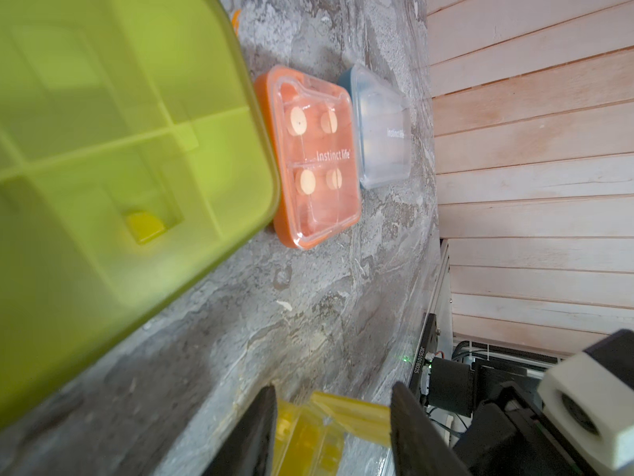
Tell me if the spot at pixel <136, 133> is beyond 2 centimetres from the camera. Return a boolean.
True
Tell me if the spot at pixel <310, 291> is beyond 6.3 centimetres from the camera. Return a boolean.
True
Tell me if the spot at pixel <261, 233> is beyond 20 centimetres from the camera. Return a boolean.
False
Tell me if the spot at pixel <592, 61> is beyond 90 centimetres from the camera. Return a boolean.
False
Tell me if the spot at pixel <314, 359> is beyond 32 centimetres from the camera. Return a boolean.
False
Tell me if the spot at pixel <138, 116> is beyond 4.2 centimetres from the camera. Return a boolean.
True
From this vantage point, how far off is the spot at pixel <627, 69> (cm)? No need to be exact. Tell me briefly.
It's about 36 centimetres away.
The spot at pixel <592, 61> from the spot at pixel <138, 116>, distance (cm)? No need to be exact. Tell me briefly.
Looks like 59 centimetres.
